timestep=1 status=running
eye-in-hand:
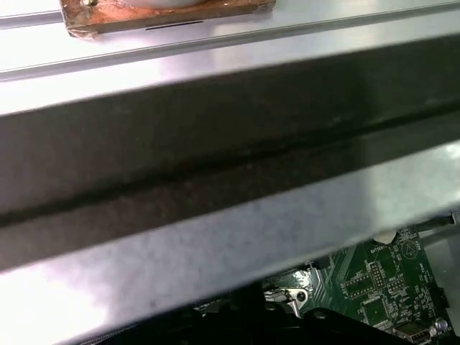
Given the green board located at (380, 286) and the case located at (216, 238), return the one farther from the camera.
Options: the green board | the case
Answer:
the green board
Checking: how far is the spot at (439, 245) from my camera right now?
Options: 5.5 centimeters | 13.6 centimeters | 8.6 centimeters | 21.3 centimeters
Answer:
21.3 centimeters
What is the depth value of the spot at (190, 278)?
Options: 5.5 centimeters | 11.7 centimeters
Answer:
5.5 centimeters
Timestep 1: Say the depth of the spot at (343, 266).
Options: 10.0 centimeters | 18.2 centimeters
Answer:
18.2 centimeters
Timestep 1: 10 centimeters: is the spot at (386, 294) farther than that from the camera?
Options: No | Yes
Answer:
Yes
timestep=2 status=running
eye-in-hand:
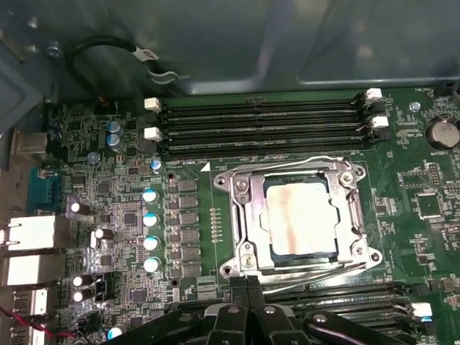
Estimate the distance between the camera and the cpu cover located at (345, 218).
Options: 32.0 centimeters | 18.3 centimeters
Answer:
18.3 centimeters
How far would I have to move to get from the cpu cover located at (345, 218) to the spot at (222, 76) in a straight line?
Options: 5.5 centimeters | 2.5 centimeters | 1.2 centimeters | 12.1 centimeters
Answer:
12.1 centimeters
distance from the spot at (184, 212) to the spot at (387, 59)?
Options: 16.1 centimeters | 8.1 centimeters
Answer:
16.1 centimeters
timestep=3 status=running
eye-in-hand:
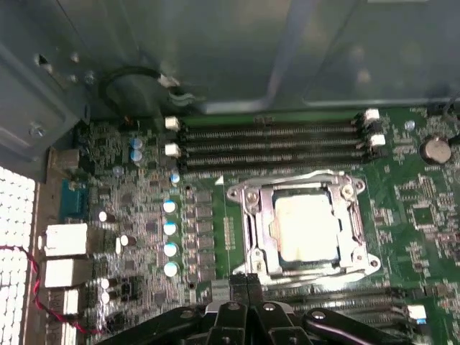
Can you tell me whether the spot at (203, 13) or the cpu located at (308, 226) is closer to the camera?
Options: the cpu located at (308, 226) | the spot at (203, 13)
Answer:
the spot at (203, 13)
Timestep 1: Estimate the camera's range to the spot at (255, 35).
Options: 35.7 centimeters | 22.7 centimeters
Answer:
22.7 centimeters
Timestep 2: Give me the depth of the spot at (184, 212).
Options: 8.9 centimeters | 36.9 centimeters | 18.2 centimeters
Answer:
18.2 centimeters
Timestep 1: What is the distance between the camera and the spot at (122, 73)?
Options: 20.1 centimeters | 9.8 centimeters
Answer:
20.1 centimeters
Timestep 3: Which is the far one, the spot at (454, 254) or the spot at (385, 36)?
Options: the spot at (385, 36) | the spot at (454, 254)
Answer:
the spot at (454, 254)
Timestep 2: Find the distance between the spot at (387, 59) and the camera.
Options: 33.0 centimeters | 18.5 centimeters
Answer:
18.5 centimeters
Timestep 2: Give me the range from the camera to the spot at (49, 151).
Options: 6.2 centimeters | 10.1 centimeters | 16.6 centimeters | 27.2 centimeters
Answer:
16.6 centimeters
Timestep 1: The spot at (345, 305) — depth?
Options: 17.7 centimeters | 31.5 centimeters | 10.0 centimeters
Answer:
17.7 centimeters
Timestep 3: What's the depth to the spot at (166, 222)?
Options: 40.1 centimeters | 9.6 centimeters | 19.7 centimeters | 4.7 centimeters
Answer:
19.7 centimeters
